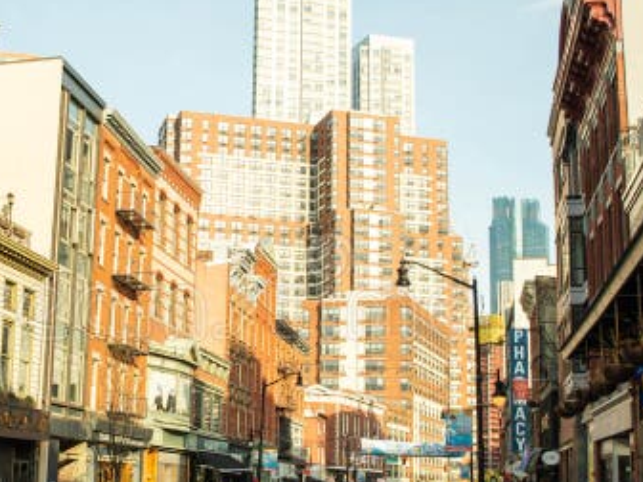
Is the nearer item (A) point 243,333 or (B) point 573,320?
(B) point 573,320

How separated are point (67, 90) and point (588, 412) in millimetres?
25203

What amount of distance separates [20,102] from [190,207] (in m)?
21.2

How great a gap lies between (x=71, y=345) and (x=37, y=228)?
568 cm

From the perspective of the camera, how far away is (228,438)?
72.4m

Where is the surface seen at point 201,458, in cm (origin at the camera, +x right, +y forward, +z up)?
(-709, 6237, -1285)

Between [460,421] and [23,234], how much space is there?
99.5ft

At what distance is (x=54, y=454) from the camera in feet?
145

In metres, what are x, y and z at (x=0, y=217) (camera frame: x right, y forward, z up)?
(-12.28, 40.01, 0.92)

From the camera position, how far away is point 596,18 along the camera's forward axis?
127 feet

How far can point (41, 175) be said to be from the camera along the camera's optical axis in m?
44.3

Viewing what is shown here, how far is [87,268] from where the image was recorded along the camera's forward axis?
48253 millimetres

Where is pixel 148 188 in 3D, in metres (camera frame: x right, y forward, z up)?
(-9.41, 57.40, 2.84)

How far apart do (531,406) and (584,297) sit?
31805 millimetres

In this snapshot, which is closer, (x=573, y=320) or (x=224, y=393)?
(x=573, y=320)

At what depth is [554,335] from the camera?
208ft

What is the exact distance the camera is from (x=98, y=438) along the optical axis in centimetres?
4618

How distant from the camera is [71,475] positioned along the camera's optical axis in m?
46.1

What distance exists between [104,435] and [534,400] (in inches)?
1282

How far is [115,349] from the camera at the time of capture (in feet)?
167
